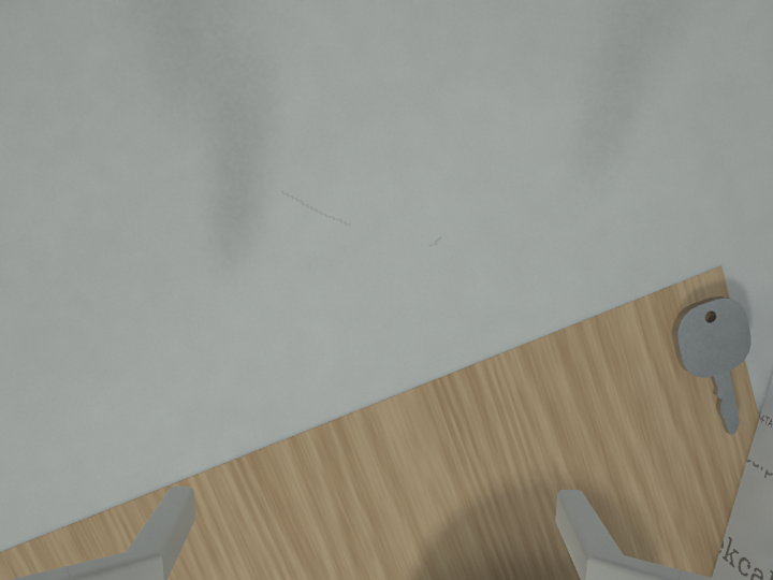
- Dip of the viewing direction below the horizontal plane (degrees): 76°
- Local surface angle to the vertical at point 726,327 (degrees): 90°
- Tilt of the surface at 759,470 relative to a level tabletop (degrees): 90°
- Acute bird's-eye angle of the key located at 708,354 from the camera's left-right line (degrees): 74°
